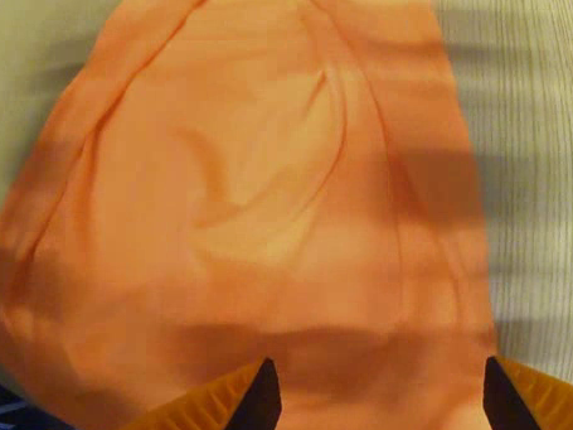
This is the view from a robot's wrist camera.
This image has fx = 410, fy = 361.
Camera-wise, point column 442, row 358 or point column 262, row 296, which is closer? Point column 442, row 358.
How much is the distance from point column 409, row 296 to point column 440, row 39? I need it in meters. 0.153 m.
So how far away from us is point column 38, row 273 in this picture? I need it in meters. 0.220 m.
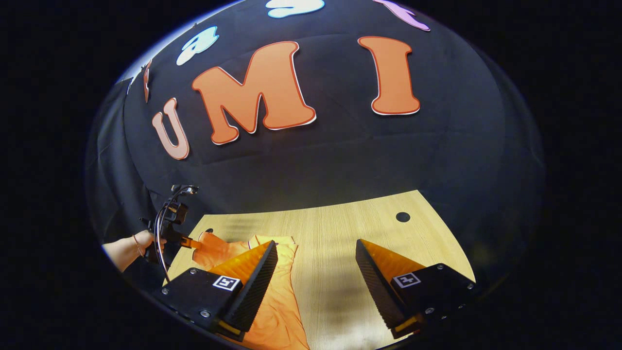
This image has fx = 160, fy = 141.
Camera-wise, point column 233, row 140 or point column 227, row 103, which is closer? Point column 227, row 103.
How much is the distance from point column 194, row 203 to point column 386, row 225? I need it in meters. 0.887 m.
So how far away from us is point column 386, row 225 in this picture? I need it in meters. 0.447 m.
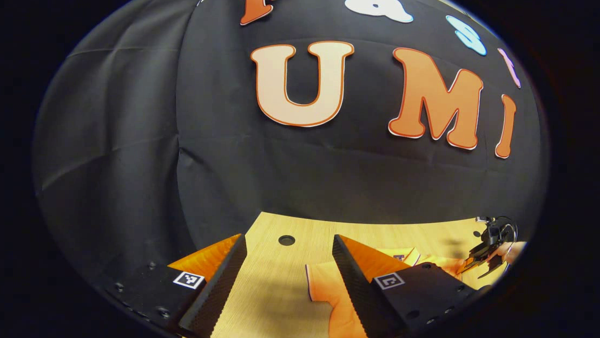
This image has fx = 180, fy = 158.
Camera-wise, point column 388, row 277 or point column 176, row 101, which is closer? Point column 388, row 277.
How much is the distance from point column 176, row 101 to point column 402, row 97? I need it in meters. 0.744 m.
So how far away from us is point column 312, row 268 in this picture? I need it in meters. 0.410 m.
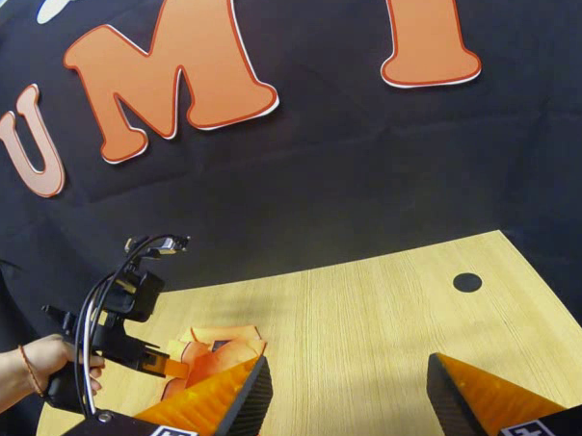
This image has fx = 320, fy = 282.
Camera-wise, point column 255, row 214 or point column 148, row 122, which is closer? Point column 148, row 122.
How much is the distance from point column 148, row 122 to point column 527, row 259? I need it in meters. 0.850 m.
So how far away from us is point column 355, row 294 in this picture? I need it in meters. 0.538 m.
